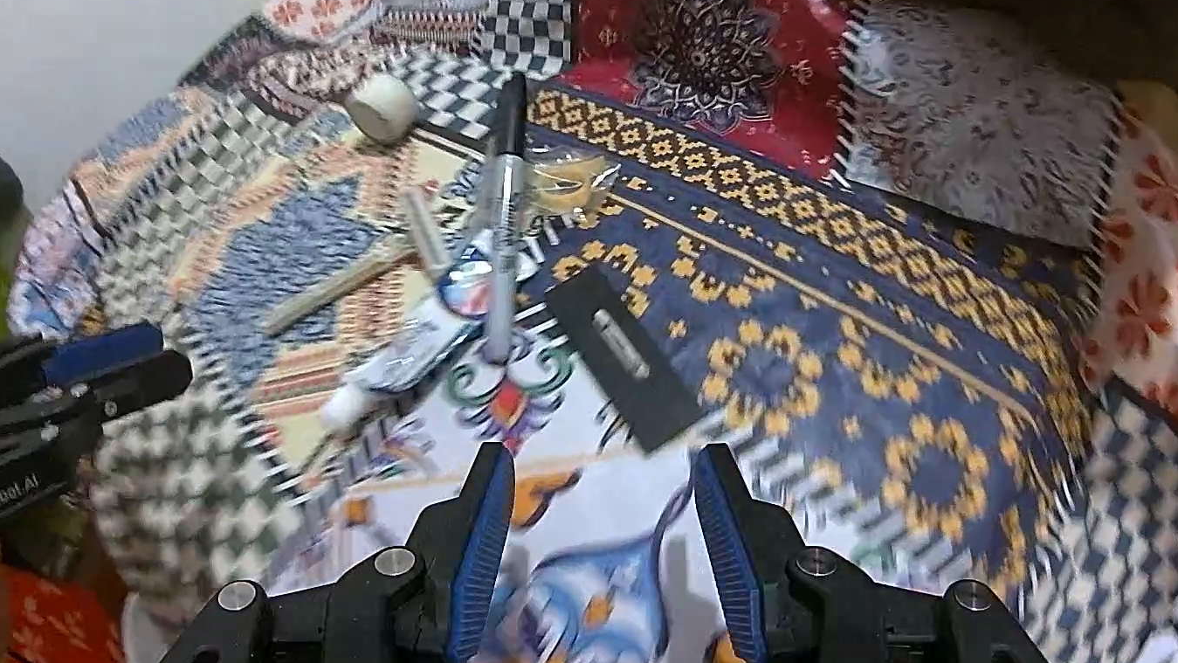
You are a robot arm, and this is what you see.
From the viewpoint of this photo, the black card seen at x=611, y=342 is 0.19 metres away.
